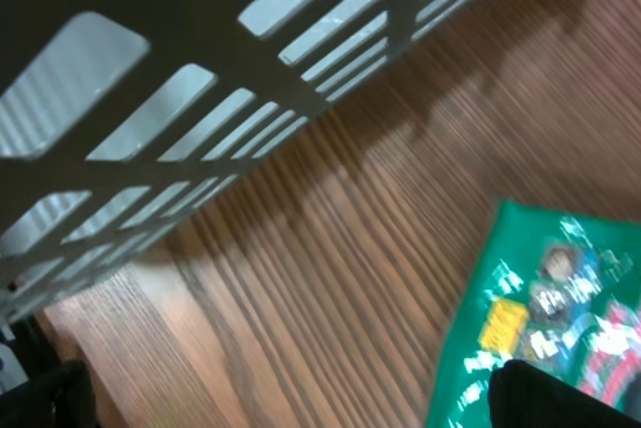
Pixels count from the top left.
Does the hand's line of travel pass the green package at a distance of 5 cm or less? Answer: No.
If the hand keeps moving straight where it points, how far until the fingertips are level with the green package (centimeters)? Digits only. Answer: 6.3
